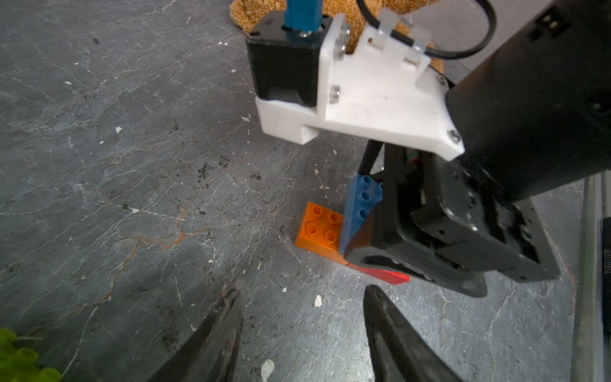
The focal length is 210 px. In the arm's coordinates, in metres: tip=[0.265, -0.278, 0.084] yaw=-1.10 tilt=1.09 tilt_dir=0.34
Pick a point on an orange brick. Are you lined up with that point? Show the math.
Orange brick: at (319, 235)
Where the gripper would land, going straight down: (280, 317)
Gap right in the image ≈ 0.025 m
Gap up in the image ≈ 0.051 m
Image right, in the arm's axes = (cos(yaw), sin(yaw)) = (cos(-1.10), sin(-1.10)) = (0.454, -0.891)
Image up, in the arm's axes = (-sin(yaw), cos(yaw)) = (0.891, 0.454)
Move = gap right · image right + gap up · image up = 0.025 · (0.454, -0.891) + 0.051 · (0.891, 0.454) = (0.057, 0.001) m
New position = tip + move = (0.265, -0.278) + (0.057, 0.001) = (0.322, -0.277) m
Distance to move = √(0.057² + 0.001²) = 0.057 m
Lined up (within 0.02 m)? 0.057 ≥ 0.02, so no
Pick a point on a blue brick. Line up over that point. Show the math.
Blue brick: at (363, 198)
Where the gripper would land, going straight down: (280, 317)
Gap right in the image ≈ 0.060 m
Gap up in the image ≈ 0.077 m
Image right, in the arm's axes = (cos(yaw), sin(yaw)) = (cos(-1.10), sin(-1.10)) = (0.454, -0.891)
Image up, in the arm's axes = (-sin(yaw), cos(yaw)) = (0.891, 0.454)
Move = gap right · image right + gap up · image up = 0.060 · (0.454, -0.891) + 0.077 · (0.891, 0.454) = (0.096, -0.019) m
New position = tip + move = (0.265, -0.278) + (0.096, -0.019) = (0.361, -0.297) m
Distance to move = √(0.096² + (-0.019)²) = 0.098 m
Lined up before moving (within 0.02 m)? 0.098 ≥ 0.02, so no
